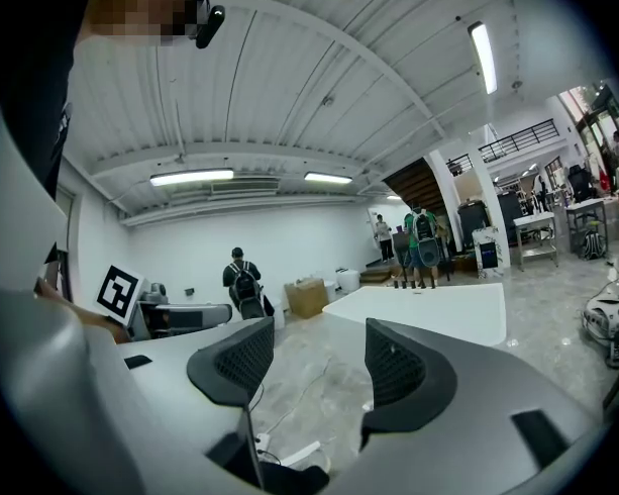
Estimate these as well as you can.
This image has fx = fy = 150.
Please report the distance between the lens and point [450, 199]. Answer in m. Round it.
2.66
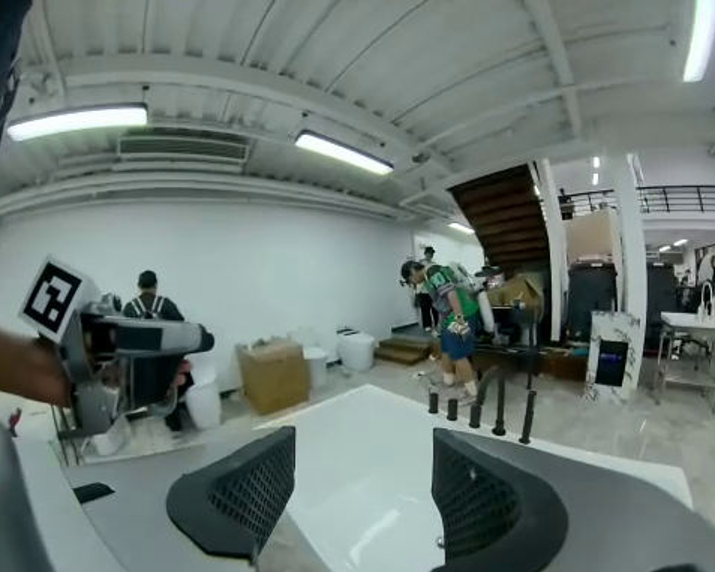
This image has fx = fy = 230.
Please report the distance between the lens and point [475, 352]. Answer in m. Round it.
2.47
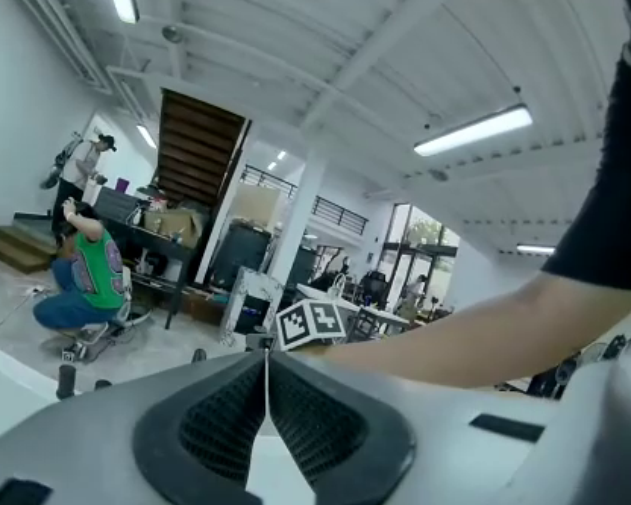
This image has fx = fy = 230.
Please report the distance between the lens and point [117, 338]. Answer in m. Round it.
1.31
